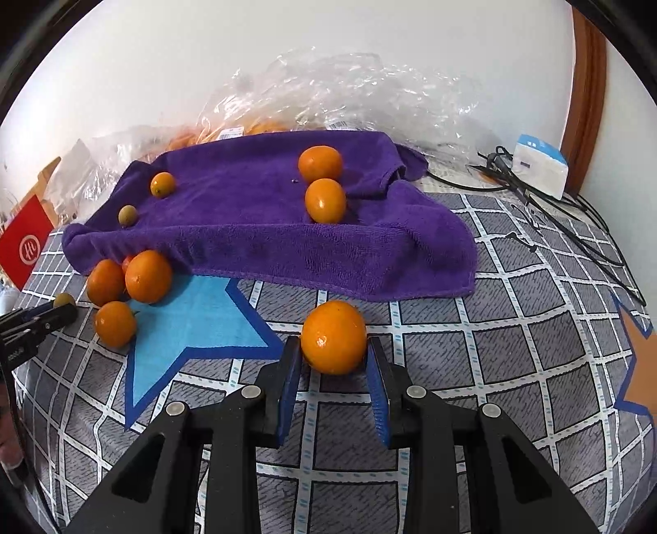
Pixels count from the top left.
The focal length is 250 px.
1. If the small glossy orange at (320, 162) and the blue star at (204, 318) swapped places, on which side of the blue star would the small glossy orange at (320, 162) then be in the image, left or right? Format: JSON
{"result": "left"}
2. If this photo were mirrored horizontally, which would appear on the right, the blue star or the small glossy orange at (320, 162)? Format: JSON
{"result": "the blue star"}
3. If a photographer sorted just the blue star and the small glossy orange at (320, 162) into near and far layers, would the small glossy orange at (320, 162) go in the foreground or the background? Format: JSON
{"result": "the background"}
